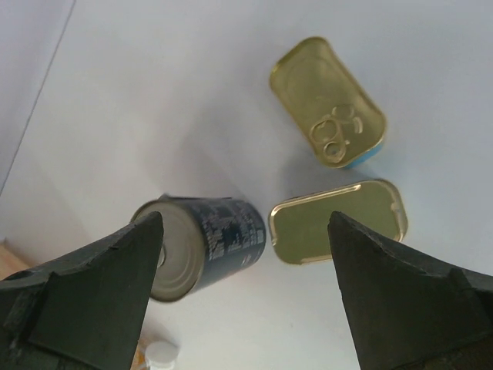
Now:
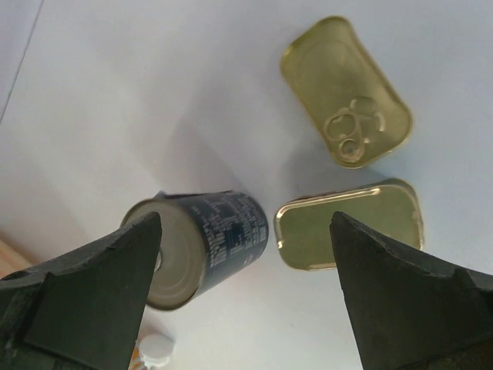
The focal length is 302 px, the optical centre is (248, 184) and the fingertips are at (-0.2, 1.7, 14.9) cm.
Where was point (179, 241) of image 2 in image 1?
[180, 237]
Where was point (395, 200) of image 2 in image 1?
[375, 194]
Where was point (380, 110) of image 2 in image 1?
[357, 115]
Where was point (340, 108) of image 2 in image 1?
[323, 115]
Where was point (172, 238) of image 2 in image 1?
[174, 235]
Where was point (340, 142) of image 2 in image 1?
[324, 145]
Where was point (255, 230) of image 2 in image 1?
[252, 232]
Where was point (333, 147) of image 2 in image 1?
[318, 150]
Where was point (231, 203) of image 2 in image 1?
[229, 206]
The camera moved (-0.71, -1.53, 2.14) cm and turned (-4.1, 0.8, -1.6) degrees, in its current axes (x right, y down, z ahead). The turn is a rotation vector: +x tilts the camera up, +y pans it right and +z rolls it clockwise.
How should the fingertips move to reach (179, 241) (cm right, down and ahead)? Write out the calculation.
Same point in image 1: (180, 237)
Lens distortion: small
Corrected for the turn = (180, 237) rotated by (4.1, -0.8, 1.6) degrees = (175, 213)
Parallax in y = 213 − 241 = -28 px
Pixels from centre = 213 − 184 = 29 px
Depth = (focal length × move down − pixels from centre × move ahead) / parallax = (302 × (-1.53) − 29 × 2.14) / (-28) = (-462.06 − 62.06) / (-28) = -524.12 / (-28) = 18.7 cm
Right of the camera = (x − centre x) × depth / focal length = (179 − 248) × 18.7 / 302 = -4.3 cm
Down from the camera = (y − centre y) × depth / focal length = (241 − 184) × 18.7 / 302 = 3.5 cm
From the fingertips = (right, down, depth) − fingertips = (-4.3, 3.5, 18.7) − (-0.2, 1.7, 14.9) = (-4.1, 1.8, 3.8) cm
Between the fingers? no
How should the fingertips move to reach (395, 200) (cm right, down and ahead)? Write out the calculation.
Same point in image 1: (375, 194)
Lens distortion: small
Corrected for the turn = (375, 194) rotated by (4.1, -0.8, 1.6) degrees = (370, 176)
Parallax in x = 370 − 395 = -25 px
Pixels from centre = 370 − 248 = 122 px
Depth = (focal length × move right − pixels from centre × move ahead) / parallax = (302 × (-0.71) − 122 × 2.14) / (-25) = (-214.42 − 261.08) / (-25) = -475.5 / (-25) = 19.0 cm
Right of the camera = (x − centre x) × depth / focal length = (395 − 248) × 19.0 / 302 = 9.2 cm
Down from the camera = (y − centre y) × depth / focal length = (200 − 184) × 19.0 / 302 = 1.0 cm
From the fingertips = (right, down, depth) − fingertips = (9.2, 1.0, 19.0) − (-0.2, 1.7, 14.9) = (9.4, -0.7, 4.1) cm
Between the fingers? no
